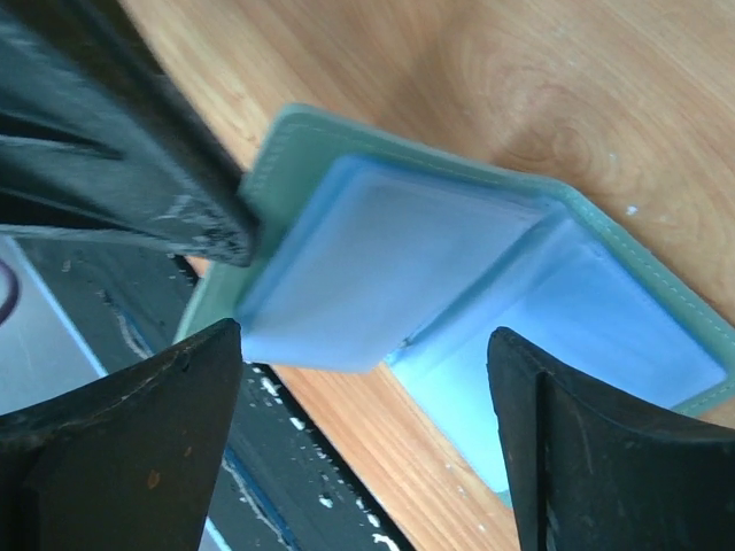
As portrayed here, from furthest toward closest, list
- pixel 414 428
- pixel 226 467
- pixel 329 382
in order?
pixel 226 467
pixel 329 382
pixel 414 428

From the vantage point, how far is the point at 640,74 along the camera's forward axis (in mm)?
132

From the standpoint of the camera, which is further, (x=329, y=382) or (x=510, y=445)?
(x=329, y=382)

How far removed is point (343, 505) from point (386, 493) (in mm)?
31

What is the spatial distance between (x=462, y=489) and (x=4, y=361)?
16.16 inches

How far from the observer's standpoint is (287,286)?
132 millimetres

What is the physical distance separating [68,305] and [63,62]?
29.4 cm

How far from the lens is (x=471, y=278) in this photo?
0.159 m

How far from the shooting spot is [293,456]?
0.831 feet

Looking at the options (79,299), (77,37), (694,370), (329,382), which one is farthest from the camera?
(79,299)

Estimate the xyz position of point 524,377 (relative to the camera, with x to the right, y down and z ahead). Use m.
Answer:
(0.034, 0.022, 0.107)

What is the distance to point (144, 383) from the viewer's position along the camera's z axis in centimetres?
9.5

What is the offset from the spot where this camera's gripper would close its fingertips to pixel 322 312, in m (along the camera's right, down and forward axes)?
(-0.012, -0.006, -0.003)

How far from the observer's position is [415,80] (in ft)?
0.551

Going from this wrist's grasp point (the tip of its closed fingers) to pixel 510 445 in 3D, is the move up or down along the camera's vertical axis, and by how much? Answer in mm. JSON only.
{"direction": "down", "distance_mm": 24}

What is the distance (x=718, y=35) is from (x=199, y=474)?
168mm

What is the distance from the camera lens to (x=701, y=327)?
13.6 centimetres

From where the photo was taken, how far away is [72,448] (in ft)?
0.232

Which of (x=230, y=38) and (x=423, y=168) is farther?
(x=230, y=38)

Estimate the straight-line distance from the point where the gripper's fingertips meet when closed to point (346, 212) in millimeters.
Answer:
48

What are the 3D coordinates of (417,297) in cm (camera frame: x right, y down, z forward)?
(1.6, 0.7, 15.5)

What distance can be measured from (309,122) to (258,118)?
0.412 feet

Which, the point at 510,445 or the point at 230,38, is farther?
the point at 230,38

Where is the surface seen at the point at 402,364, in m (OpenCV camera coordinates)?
(0.014, 0.036, 0.197)

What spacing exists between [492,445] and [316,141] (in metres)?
0.139

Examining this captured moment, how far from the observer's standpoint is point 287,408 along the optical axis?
0.812 ft

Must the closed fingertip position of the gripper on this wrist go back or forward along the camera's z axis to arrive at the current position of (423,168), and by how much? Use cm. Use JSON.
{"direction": "back", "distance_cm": 4.2}
